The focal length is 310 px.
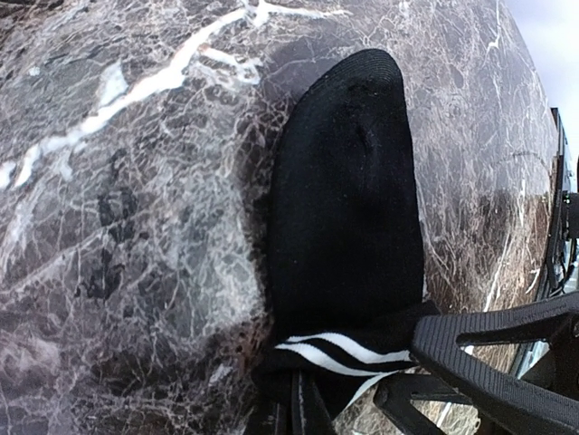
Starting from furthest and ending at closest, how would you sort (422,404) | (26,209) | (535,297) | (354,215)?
1. (535,297)
2. (422,404)
3. (354,215)
4. (26,209)

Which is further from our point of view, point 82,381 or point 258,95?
point 258,95

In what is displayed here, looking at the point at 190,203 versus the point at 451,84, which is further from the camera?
the point at 451,84

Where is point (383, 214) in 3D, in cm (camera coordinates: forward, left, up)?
(11.5, -3.9, 0.2)

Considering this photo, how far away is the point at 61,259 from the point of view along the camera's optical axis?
0.066 m

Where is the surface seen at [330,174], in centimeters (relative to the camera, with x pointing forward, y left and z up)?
(10.3, -1.6, 1.5)

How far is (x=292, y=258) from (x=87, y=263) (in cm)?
6.0

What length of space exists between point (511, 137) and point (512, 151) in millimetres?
13

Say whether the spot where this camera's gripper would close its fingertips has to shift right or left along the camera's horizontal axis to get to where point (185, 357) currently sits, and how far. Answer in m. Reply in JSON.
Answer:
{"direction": "left", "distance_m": 0.030}

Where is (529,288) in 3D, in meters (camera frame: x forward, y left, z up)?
(0.235, -0.246, -0.069)

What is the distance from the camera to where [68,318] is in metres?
0.066

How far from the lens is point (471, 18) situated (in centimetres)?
19.0

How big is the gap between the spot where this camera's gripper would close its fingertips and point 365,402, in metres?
0.050

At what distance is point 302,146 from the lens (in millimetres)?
97

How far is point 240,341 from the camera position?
9.0cm

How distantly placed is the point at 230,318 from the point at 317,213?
43mm

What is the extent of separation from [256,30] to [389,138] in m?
0.065

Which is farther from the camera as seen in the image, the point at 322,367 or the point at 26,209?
the point at 322,367

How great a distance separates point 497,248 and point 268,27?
200 millimetres

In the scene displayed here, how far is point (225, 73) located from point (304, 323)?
84 millimetres

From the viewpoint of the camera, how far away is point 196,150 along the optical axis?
8.4cm

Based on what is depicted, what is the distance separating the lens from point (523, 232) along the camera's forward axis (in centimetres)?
21.8

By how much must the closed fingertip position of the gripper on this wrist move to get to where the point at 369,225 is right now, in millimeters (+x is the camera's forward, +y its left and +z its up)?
(19, -30, 52)

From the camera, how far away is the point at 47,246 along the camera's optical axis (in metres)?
0.064

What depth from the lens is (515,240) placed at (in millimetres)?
205

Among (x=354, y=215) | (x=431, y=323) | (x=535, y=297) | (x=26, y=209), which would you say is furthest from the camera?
(x=535, y=297)

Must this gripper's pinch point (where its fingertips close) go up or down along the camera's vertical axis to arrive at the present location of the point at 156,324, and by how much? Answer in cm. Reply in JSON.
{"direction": "up", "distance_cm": 2.5}
